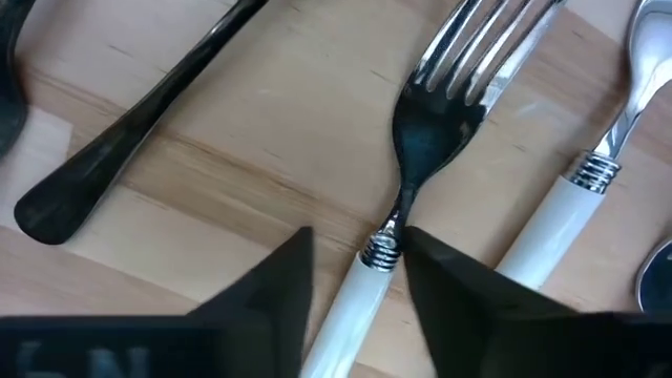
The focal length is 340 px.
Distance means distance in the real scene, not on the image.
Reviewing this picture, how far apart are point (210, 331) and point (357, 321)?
0.297ft

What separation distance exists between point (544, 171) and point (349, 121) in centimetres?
6.0

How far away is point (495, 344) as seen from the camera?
60 mm

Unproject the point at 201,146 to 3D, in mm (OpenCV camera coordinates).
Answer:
(-38, -12, 98)

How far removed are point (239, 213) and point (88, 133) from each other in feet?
0.157

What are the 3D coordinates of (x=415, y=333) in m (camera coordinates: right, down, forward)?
(0.030, 0.055, 0.127)

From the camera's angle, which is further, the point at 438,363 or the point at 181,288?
the point at 181,288

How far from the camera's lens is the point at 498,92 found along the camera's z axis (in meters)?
0.091

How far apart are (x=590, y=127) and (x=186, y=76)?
11.1 centimetres

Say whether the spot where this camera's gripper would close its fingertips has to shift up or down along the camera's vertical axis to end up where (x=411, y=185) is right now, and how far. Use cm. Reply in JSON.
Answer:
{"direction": "up", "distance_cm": 1.9}

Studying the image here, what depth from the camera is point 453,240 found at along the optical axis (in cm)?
11.1

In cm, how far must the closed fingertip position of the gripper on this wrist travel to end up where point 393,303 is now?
2.8

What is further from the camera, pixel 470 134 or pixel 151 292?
pixel 151 292

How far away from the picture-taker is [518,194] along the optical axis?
0.105 meters

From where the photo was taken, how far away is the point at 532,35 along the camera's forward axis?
0.086 meters

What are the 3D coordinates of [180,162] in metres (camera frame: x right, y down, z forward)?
(-0.045, -0.007, 0.100)

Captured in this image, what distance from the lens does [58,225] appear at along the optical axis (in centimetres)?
10.6

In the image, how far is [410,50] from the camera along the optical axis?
8.8 centimetres

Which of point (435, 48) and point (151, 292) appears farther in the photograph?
point (151, 292)

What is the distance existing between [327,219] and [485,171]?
50 mm

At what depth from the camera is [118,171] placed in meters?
0.099

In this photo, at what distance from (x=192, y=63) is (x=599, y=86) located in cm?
10.7

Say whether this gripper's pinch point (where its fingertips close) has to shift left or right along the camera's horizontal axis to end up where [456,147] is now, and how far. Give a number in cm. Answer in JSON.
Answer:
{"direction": "right", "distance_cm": 2.4}

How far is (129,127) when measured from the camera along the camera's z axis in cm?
9.3

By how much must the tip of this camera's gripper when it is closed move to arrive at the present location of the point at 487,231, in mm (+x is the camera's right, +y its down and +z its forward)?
(39, -4, 1)
